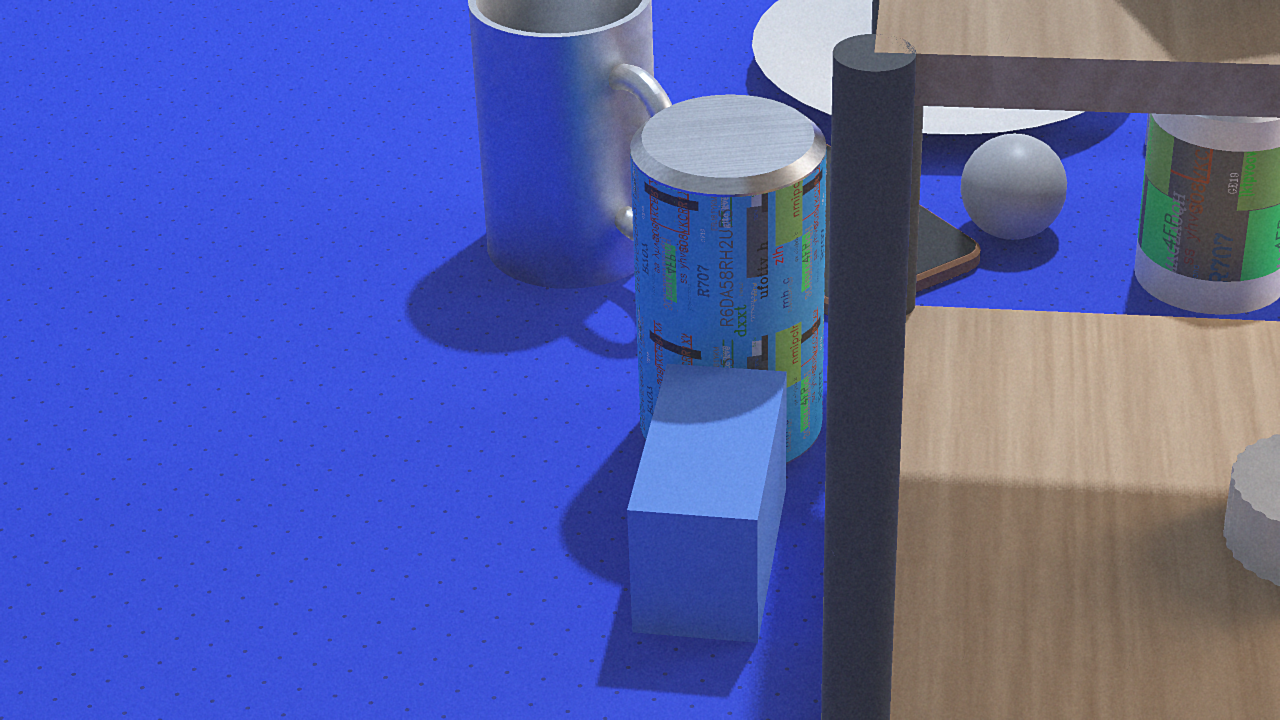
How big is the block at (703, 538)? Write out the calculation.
Real size ≈ 9.5 cm
Edges: (695, 637), (717, 367)
Size in the image = sqrt((717 - 695)^2 + (637 - 367)^2) = 271 px
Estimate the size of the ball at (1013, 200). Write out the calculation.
Real size ≈ 4.2 cm
Edges: (1013, 134), (1013, 239)
Size in the image = 239 - 134 = 105 px
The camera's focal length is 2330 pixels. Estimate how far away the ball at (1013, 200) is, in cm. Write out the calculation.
Depth = focal length * real size / size in the image = 2330 * 4.2 / 105 = 93.2 cm
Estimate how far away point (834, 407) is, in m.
0.596
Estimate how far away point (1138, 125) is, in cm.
103.0
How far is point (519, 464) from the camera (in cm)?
83.6
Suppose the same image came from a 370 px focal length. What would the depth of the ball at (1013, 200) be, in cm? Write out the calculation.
Depth = focal length * real size / size in the image = 370 * 4.2 / 105 = 14.8 cm
